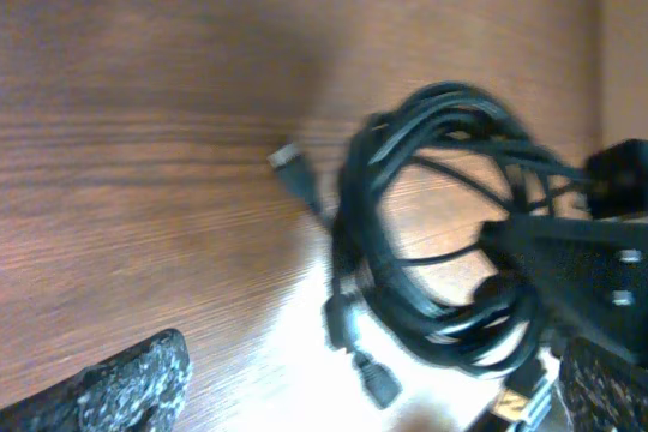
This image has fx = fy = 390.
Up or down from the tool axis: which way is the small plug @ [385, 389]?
down
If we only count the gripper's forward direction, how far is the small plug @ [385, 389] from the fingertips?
57 millimetres
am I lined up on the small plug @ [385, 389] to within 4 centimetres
no
